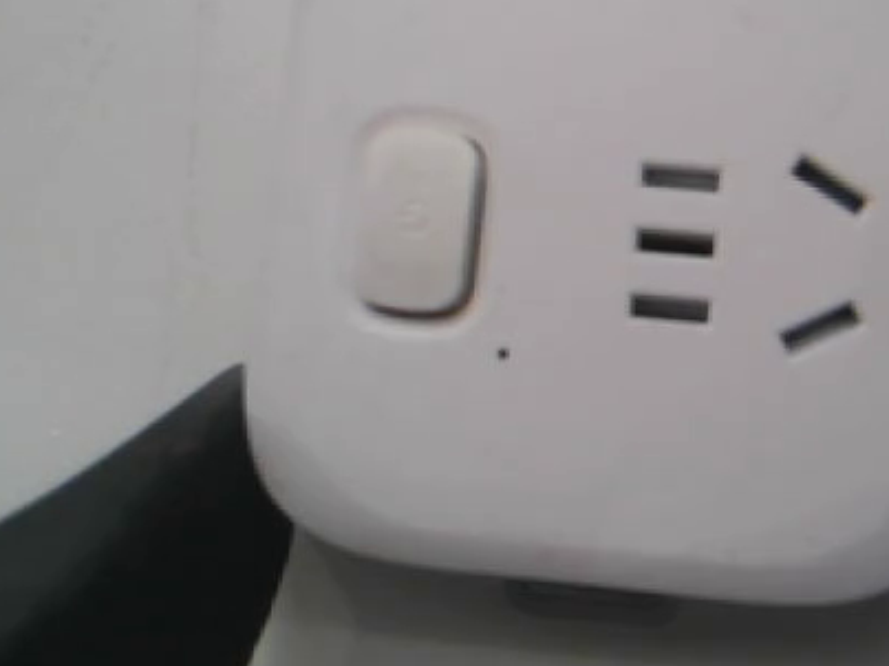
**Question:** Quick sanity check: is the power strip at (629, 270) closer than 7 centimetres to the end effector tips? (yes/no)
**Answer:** yes

